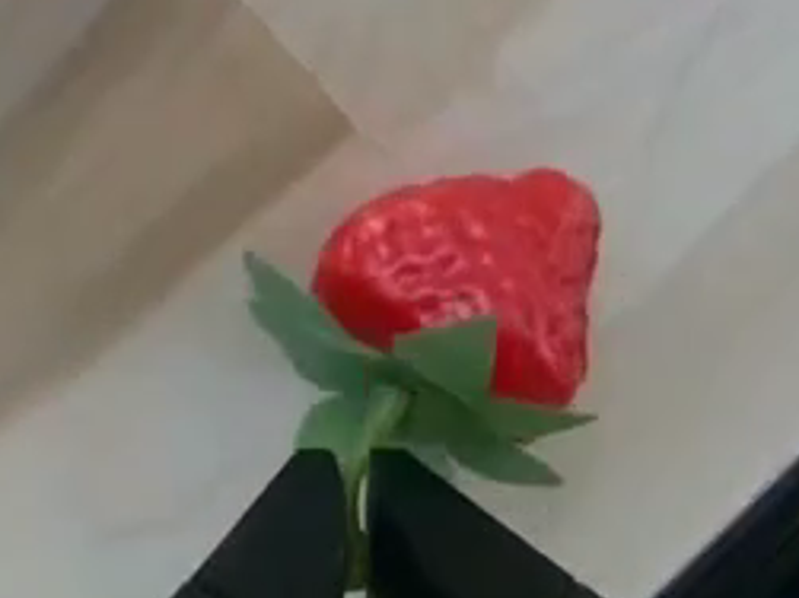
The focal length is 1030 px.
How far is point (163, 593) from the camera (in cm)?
14.2
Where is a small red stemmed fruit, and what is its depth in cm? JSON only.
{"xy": [434, 329], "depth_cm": 11.5}
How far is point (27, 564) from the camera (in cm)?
13.3
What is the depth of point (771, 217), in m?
0.15
